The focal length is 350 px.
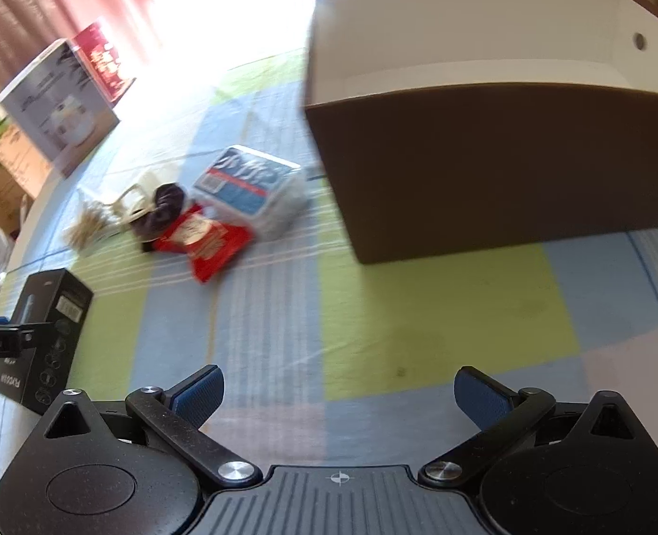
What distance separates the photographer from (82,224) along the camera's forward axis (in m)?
0.294

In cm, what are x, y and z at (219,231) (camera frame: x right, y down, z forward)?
(-8.0, -2.7, 24.8)

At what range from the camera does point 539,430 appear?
0.071 meters

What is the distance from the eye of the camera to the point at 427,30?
29.2 cm

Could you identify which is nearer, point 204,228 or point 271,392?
point 271,392

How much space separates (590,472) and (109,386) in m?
0.288

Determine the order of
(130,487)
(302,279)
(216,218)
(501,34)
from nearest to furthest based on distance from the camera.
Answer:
(130,487) < (302,279) < (216,218) < (501,34)

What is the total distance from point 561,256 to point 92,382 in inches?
14.04

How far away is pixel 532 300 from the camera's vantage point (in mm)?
183

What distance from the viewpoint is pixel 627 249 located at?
7.01 inches

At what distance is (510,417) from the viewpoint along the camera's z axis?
0.071 meters

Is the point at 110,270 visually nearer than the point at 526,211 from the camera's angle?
No

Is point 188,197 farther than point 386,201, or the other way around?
point 188,197

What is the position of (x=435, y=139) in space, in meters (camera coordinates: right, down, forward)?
(0.044, -0.054, 0.136)

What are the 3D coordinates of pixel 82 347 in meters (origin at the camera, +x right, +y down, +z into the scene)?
(-0.218, 0.068, 0.251)

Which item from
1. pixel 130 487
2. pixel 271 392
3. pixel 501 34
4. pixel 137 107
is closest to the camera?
pixel 130 487

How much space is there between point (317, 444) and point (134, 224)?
0.224m

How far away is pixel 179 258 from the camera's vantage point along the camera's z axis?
274 millimetres

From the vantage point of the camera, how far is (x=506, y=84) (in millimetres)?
109

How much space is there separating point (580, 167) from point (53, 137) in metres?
0.610

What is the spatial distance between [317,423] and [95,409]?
0.429ft

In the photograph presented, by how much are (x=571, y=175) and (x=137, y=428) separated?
208 millimetres

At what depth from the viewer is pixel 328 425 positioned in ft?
0.579
